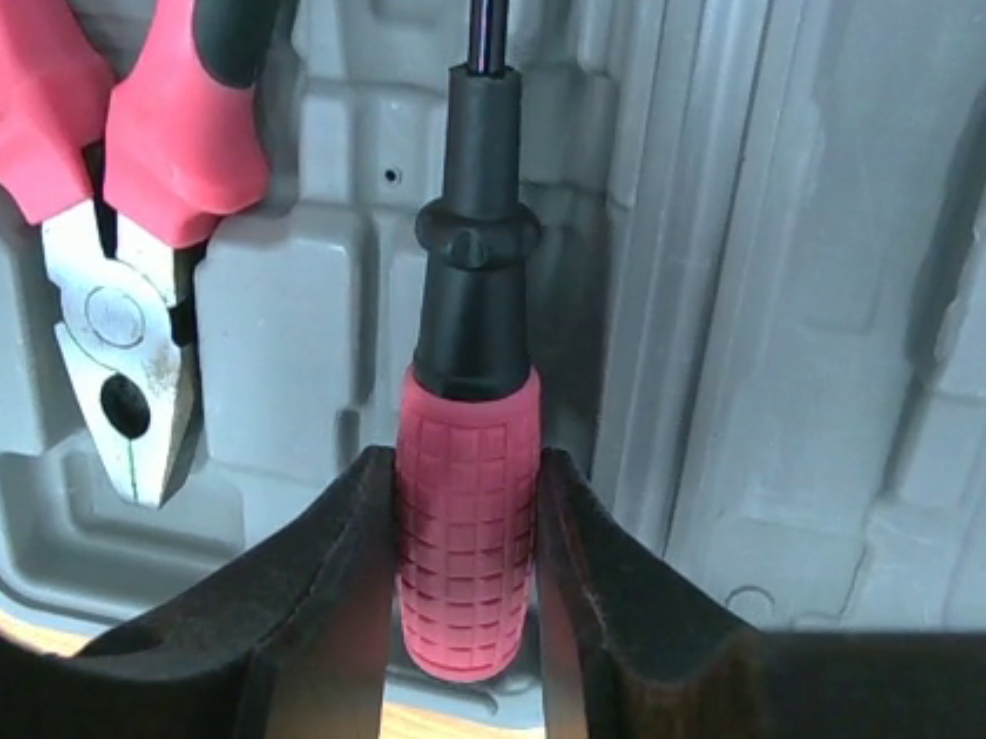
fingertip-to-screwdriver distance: 2.7 cm.
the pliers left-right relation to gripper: Left.
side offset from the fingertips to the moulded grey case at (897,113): 6.1 cm right.
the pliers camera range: 13.3 cm.
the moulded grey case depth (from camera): 12.6 cm.
